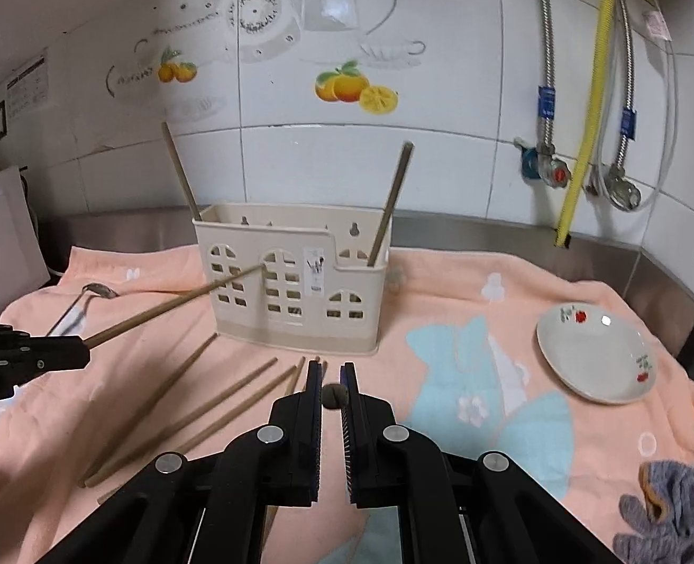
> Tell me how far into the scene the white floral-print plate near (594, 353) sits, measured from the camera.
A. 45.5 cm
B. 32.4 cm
B. 32.4 cm
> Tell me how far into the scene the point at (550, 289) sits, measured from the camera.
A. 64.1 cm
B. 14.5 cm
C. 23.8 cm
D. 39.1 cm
D. 39.1 cm
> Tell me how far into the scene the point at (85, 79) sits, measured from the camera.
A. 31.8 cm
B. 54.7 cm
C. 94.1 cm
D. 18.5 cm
A. 31.8 cm
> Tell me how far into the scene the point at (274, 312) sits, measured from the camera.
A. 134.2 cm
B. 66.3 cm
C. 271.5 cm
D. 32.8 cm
D. 32.8 cm
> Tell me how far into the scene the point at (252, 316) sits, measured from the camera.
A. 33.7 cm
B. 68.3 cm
A. 33.7 cm
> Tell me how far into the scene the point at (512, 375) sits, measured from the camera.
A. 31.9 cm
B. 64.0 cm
A. 31.9 cm
